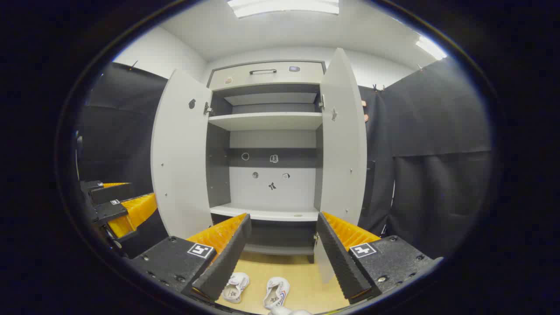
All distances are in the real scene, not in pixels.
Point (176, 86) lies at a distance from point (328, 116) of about 52.6cm.
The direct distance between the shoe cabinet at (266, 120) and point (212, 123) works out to 25.7cm.
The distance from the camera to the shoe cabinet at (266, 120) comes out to 58.5cm.
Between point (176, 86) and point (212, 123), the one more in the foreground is point (176, 86).
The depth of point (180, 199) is 35.5cm.
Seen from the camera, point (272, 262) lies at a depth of 52.6cm.
